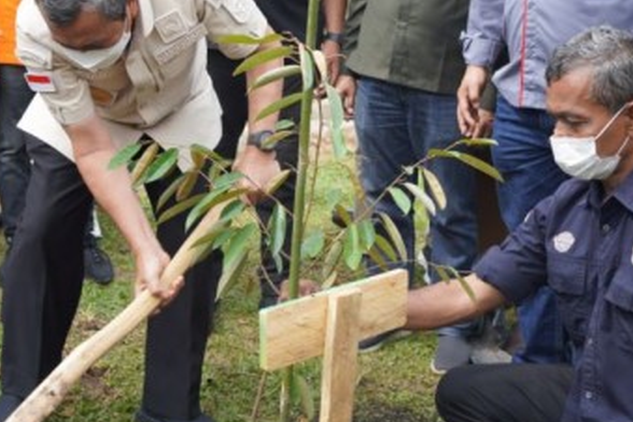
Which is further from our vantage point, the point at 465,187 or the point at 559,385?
the point at 465,187

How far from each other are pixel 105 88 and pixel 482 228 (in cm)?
217

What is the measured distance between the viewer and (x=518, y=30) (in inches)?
160

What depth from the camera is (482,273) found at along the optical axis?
139 inches

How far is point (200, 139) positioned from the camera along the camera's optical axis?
3.78 metres

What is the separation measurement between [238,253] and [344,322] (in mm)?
310

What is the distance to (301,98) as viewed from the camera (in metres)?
2.67

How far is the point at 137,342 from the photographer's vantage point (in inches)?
184

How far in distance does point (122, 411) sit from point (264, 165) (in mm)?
1055

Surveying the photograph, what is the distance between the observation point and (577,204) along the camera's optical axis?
3.39m

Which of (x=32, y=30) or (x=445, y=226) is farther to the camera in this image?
(x=445, y=226)

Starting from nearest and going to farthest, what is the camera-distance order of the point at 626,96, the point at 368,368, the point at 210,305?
the point at 626,96 → the point at 210,305 → the point at 368,368

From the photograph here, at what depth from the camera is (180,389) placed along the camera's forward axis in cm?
384

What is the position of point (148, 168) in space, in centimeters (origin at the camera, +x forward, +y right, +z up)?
(296, -40, 10)

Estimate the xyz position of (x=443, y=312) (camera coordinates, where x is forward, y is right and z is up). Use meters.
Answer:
(3.42, 0.35, -0.28)

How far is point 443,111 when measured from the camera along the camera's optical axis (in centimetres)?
464

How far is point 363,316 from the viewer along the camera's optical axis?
2633 millimetres

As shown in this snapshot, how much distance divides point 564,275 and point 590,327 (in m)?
0.16

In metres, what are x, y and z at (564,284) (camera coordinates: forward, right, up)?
(3.37, 0.67, -0.20)

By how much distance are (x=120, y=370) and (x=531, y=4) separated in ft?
6.23

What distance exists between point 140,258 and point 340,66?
2.29m

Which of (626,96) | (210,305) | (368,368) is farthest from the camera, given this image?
(368,368)

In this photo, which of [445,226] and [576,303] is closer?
[576,303]
